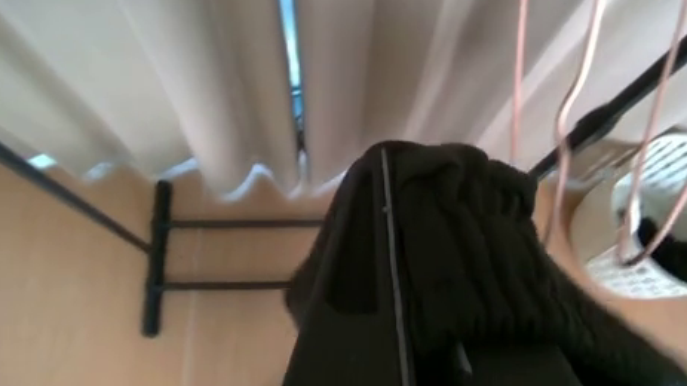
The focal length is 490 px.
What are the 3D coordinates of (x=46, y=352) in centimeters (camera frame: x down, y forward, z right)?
(39.0, 121.7, -72.4)

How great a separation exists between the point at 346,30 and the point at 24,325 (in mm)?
1102

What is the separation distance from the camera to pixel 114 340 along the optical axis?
4.046ft

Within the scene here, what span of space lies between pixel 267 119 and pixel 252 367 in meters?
0.627

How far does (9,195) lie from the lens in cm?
135.3

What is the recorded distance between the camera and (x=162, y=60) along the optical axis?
30.47 inches

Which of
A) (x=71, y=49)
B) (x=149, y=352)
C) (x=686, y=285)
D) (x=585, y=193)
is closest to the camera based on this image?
(x=71, y=49)

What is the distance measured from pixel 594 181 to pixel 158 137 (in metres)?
1.163

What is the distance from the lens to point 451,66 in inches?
36.70

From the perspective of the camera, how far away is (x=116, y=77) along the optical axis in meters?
0.900

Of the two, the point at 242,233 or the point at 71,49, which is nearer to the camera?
the point at 71,49

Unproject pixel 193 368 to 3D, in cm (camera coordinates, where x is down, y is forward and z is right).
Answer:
(43.5, 122.0, -36.9)

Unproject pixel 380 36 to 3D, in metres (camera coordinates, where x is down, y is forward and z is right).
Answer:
(-0.258, 0.796, 0.062)

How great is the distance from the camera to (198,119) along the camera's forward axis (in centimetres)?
97.8

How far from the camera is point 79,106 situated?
1064 millimetres

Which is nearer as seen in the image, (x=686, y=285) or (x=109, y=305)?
(x=686, y=285)

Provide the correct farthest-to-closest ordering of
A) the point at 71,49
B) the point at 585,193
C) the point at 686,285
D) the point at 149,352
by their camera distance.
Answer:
the point at 585,193 > the point at 149,352 > the point at 686,285 > the point at 71,49

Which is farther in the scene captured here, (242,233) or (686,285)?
(242,233)

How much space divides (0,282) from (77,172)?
0.331m

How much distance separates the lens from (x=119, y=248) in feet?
4.308

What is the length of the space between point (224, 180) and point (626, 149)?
1020 millimetres

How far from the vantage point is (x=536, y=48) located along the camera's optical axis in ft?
2.480

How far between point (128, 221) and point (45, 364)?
39.0 centimetres
